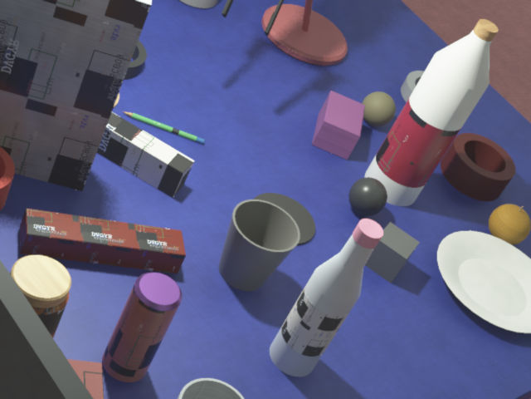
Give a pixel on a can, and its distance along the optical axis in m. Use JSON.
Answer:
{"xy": [141, 327], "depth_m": 1.157}

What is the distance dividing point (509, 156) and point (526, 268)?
231 millimetres

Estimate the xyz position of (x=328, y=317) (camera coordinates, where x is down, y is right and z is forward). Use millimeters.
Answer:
(137, 73, 1257)

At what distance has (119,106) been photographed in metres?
1.581

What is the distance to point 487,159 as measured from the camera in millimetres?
1811

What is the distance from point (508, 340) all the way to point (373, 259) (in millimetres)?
221

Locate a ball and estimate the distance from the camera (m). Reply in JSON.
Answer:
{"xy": [367, 196], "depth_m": 1.573}

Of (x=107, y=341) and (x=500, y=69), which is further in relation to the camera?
(x=500, y=69)

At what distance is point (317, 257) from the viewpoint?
150.3cm

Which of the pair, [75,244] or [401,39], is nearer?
[75,244]

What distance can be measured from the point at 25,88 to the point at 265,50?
2.028 ft

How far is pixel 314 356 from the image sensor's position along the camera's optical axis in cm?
130.5

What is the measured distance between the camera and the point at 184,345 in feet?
4.248

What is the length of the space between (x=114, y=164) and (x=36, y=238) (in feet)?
0.747

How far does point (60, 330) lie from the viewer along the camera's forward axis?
4.071 ft

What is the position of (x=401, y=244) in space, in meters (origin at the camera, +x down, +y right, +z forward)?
(0.063, 0.188, 1.510)

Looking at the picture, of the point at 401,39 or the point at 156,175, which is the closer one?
the point at 156,175

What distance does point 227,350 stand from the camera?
1315 mm

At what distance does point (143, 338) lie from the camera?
1.168 meters
